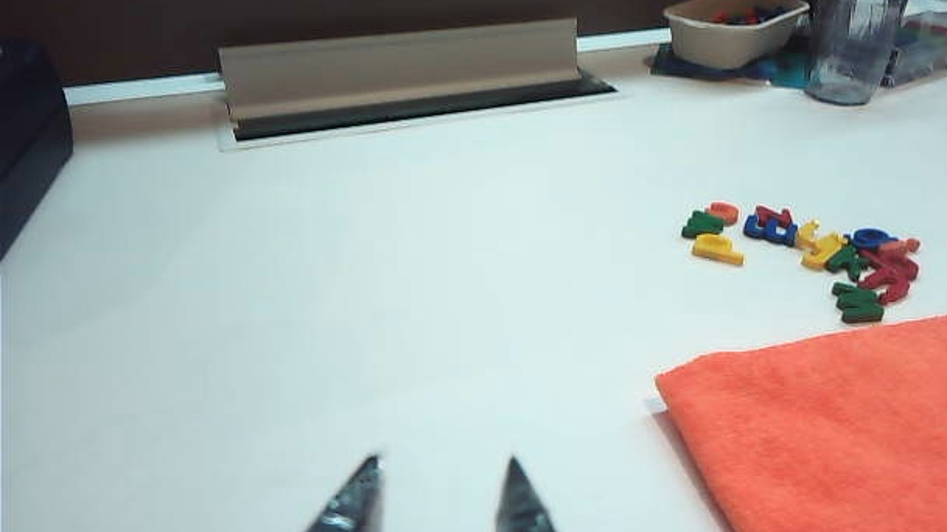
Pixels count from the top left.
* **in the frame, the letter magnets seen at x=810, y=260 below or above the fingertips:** above
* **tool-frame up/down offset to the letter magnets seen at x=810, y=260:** 16.7 cm down
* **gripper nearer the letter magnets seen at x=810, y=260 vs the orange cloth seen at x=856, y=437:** the orange cloth
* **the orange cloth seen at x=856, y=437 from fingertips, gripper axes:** 15.4 cm right, then 15.4 cm down, then 15.2 cm forward
